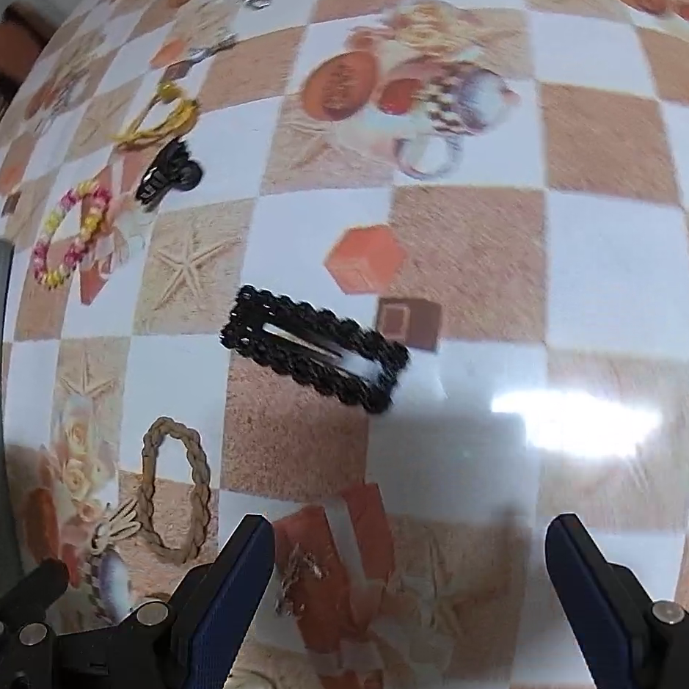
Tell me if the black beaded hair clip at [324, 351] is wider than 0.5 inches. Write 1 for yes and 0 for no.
1
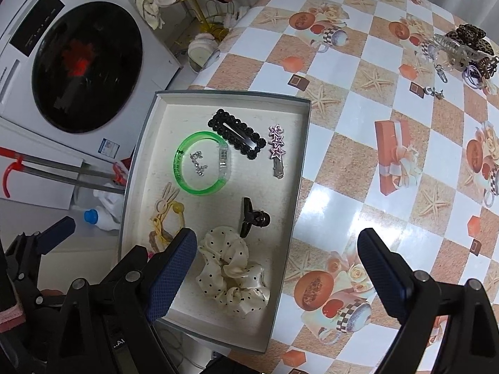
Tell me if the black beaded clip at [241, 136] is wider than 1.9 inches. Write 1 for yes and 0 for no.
0
